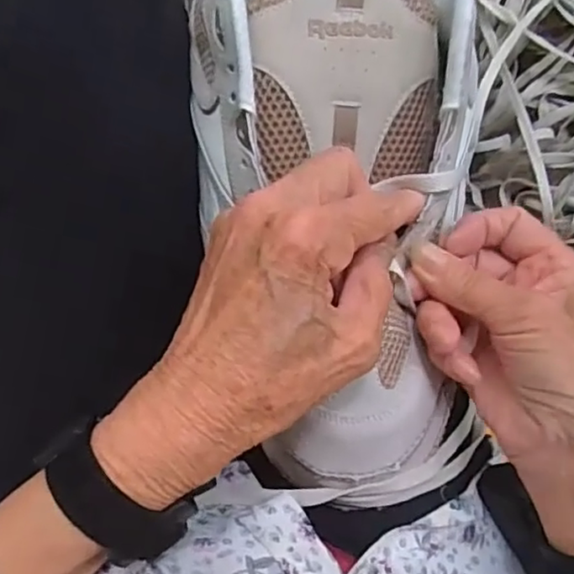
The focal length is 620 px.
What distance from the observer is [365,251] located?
0.885ft

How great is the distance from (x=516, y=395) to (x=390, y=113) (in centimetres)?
13.7

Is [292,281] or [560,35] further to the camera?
[560,35]

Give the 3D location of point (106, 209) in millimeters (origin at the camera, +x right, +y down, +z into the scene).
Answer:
(-82, -35, 285)

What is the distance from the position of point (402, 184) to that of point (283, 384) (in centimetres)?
11.2

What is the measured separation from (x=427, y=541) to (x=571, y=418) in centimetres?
10.3

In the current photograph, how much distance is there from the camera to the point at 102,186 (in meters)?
0.282

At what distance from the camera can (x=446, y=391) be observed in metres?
0.321

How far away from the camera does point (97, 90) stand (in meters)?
0.277

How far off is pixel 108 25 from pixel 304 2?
0.086 meters

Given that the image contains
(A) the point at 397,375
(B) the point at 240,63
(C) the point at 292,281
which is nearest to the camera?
(C) the point at 292,281

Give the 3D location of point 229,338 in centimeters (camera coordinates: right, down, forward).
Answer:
(-2.1, 1.9, 22.6)

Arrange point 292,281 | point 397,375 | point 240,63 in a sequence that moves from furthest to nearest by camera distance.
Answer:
point 397,375 → point 240,63 → point 292,281

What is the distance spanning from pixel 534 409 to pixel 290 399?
0.111 m

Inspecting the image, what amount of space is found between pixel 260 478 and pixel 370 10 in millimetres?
234

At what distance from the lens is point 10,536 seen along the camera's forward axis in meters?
0.228

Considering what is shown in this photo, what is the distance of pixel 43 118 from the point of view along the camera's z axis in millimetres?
276

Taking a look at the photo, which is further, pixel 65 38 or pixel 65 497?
pixel 65 38

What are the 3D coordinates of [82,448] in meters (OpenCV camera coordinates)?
(-0.077, 0.061, 0.232)

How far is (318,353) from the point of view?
0.228 meters

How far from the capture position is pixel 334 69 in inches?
10.70

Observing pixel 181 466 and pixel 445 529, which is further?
pixel 445 529

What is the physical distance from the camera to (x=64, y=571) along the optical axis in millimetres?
224
